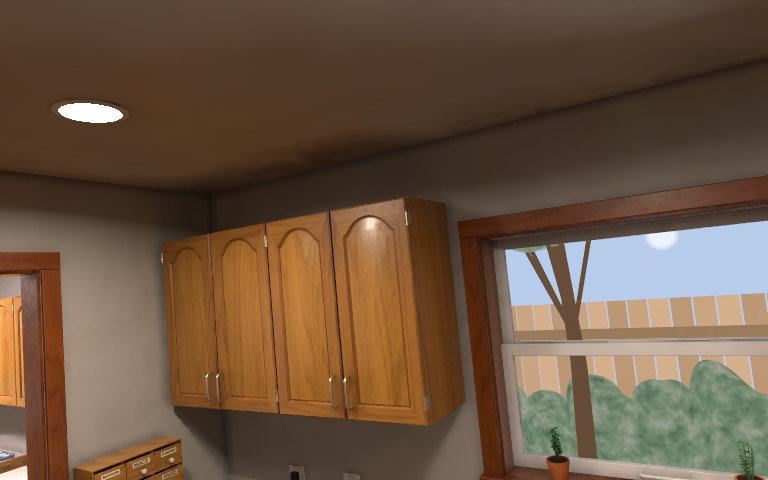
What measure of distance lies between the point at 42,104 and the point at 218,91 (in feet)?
1.421

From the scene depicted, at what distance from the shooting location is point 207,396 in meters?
1.997

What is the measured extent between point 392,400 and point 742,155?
4.118 feet

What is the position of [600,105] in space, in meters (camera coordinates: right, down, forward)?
(0.694, -0.431, 1.584)

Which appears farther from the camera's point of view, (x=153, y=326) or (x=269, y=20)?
(x=153, y=326)

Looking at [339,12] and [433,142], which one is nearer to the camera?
[339,12]

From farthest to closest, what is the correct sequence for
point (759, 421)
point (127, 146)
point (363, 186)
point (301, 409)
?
point (759, 421) > point (363, 186) > point (301, 409) > point (127, 146)

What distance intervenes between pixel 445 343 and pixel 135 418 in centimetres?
135.4

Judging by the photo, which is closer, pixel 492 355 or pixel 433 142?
pixel 492 355

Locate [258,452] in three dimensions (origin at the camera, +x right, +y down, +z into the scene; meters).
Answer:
(-0.591, 1.000, 2.326)

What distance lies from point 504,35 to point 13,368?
330.2 centimetres

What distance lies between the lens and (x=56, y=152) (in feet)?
5.302

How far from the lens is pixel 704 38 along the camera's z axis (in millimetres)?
1203

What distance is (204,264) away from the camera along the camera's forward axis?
6.800 feet

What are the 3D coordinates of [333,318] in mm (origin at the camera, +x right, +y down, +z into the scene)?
(-176, 273, 1721)

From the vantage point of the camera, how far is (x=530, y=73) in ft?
4.335

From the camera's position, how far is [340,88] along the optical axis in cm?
130.3

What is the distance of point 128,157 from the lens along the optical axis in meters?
1.746

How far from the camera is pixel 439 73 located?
1265 mm

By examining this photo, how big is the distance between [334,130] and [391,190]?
0.413m

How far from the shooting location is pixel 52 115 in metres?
1.305

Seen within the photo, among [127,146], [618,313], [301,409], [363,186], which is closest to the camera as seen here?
[127,146]

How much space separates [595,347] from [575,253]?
3.189 metres
